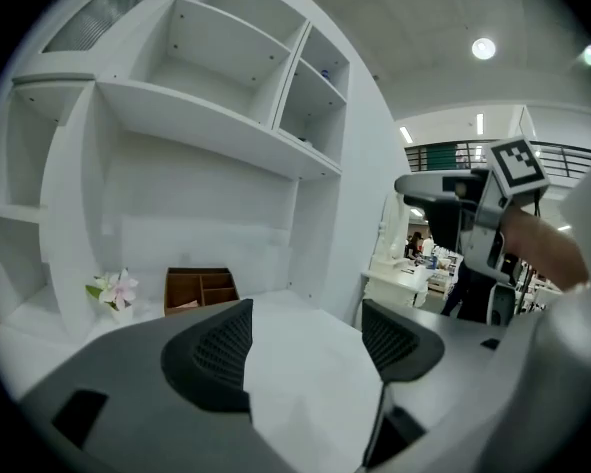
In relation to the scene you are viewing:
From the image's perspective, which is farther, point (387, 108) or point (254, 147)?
point (387, 108)

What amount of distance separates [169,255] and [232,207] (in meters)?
0.272

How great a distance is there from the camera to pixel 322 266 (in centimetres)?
54.3

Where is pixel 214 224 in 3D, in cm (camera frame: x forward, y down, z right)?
(50.2, -4.0, -28.6)

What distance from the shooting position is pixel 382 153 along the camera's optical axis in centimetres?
111.3

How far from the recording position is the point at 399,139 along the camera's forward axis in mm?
1419

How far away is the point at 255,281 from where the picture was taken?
605 mm

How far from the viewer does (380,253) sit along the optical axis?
4.074ft

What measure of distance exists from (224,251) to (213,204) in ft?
0.565

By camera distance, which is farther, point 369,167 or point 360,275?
point 360,275

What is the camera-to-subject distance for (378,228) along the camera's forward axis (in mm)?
1230

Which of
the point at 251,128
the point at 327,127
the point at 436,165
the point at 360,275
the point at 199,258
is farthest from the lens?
the point at 436,165

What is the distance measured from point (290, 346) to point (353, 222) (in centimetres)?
83.4

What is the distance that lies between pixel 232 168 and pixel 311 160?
291mm

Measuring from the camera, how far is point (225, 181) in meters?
0.499

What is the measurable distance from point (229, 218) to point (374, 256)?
1205mm

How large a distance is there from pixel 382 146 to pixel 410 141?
3.904 meters

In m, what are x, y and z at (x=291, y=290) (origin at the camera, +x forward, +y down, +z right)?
(0.671, 0.246, -0.020)

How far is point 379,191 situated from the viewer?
1.148m

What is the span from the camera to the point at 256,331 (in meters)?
0.376

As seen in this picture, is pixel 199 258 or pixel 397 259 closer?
pixel 199 258

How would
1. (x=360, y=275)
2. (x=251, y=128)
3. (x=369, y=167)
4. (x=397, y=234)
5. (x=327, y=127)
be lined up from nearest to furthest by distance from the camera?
(x=251, y=128) < (x=327, y=127) < (x=369, y=167) < (x=360, y=275) < (x=397, y=234)

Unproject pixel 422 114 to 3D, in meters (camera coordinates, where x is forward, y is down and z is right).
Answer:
(2.665, -3.449, 3.544)
